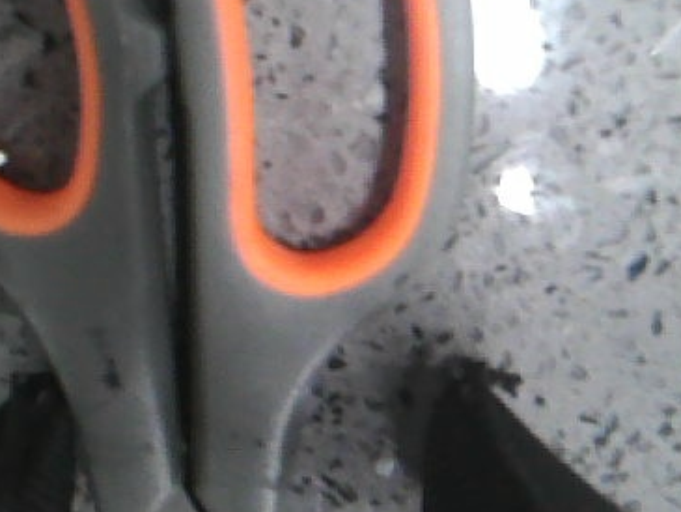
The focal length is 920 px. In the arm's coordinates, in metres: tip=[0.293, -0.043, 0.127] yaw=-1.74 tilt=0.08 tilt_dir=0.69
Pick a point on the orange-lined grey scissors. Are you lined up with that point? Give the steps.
Orange-lined grey scissors: at (127, 182)
Spot straight below the gripper: (255, 440)
Error right in the image ~ -0.016 m
Error up in the image ~ 0.033 m
Image right, in the arm's axes = (cos(yaw), sin(yaw)) = (cos(-1.74), sin(-1.74)) = (-0.168, -0.986)
Image up, in the arm's axes = (-sin(yaw), cos(yaw)) = (0.986, -0.168)
Move = error right * image right + error up * image up = -0.016 * (-0.168, -0.986) + 0.033 * (0.986, -0.168) = (0.035, 0.010) m
Goal = tip + move = (0.293, -0.043) + (0.035, 0.010) = (0.328, -0.033) m
Length of the move = sqrt(0.035**2 + 0.010**2) = 0.036 m
Lined up (within 0.02 m)? 0.036 >= 0.02, so no
